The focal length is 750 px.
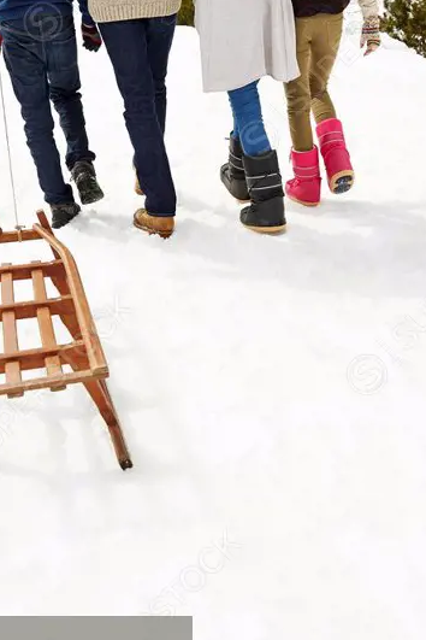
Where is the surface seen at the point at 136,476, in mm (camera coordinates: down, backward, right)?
(465, -2273, -227)

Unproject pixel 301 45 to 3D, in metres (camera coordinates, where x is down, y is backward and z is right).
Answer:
(-1.33, -3.53, 0.43)

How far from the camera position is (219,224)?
3806 millimetres

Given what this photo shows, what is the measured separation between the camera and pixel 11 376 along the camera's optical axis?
2125mm

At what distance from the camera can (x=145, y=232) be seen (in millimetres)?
3751

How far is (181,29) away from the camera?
968 cm

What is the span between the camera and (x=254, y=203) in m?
3.58

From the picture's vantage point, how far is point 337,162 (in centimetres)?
369

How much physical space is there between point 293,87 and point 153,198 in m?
0.88

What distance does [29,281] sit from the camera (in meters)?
3.97

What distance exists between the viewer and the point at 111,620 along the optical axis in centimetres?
186

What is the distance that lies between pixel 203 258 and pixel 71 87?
45.2 inches

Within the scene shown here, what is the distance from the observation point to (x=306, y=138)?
3.72 metres

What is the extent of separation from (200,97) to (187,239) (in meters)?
3.01

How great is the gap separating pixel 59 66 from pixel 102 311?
131 cm

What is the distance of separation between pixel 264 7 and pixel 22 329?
1.77 meters

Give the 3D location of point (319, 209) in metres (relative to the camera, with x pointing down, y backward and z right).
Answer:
(-0.58, -3.85, 0.56)

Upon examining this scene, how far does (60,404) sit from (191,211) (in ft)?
5.51
